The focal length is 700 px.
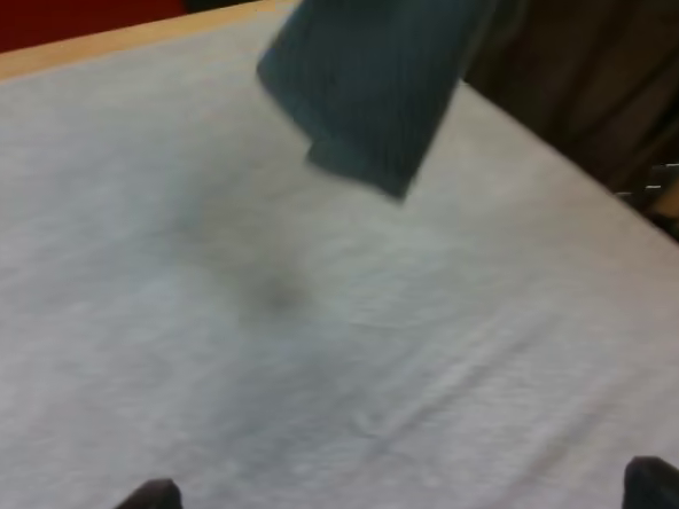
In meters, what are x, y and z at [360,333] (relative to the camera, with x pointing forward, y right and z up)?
(0.458, 0.014, -0.052)

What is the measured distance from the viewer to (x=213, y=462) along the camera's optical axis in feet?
1.245

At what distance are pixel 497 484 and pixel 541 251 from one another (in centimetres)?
20.5

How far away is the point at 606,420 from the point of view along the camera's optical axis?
1.518 feet

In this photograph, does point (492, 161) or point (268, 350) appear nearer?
point (268, 350)

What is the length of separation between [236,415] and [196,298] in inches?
3.30

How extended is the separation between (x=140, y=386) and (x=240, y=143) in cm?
21.9

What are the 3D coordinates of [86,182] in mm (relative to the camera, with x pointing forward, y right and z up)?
(481, -171, 48)

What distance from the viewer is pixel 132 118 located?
1.742 feet

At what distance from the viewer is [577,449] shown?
0.443 metres

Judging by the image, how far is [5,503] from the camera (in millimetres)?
341

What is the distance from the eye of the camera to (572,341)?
0.499 meters

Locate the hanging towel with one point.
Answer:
(377, 78)

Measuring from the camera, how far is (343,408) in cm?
41.9

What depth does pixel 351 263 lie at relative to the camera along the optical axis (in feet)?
1.622

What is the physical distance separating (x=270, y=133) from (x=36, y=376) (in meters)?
0.262
